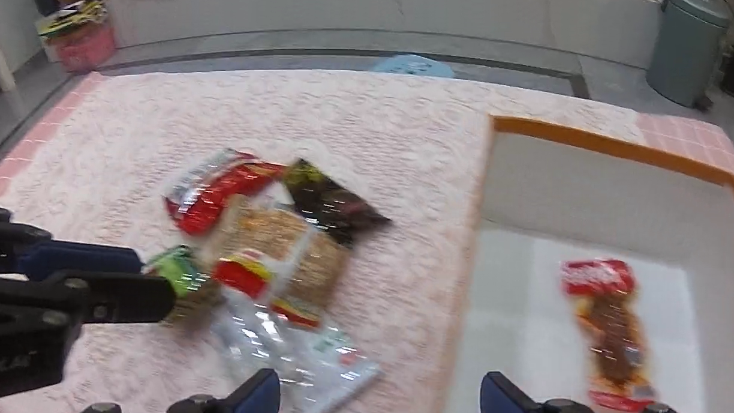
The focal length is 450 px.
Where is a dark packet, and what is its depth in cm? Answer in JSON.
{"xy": [332, 207], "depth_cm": 38.8}
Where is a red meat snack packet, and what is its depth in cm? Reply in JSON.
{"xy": [611, 327], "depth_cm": 32.1}
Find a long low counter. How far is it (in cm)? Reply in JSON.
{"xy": [389, 6], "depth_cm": 152.1}
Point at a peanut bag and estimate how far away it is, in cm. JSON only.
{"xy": [284, 261], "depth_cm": 31.2}
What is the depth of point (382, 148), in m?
0.482
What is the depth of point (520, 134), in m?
0.319
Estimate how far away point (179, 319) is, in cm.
32.0
